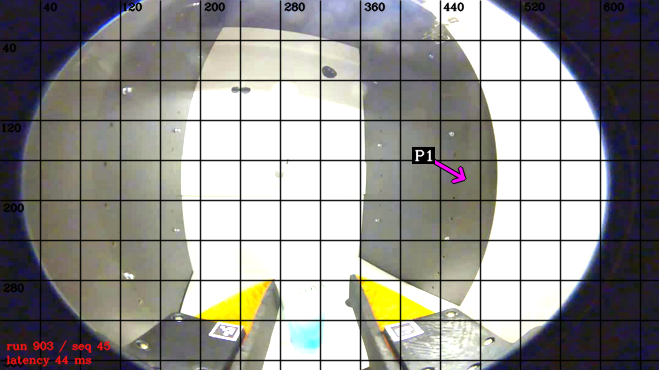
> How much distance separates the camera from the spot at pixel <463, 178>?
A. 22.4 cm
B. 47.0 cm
A
